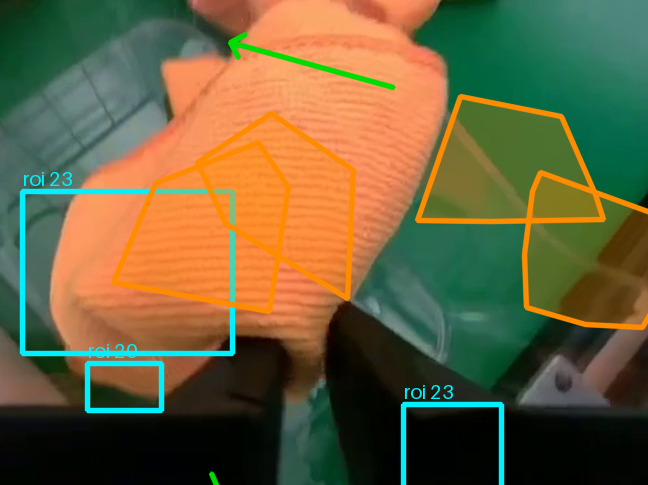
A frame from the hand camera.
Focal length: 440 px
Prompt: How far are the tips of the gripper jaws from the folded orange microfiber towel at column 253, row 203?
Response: 3.5 cm

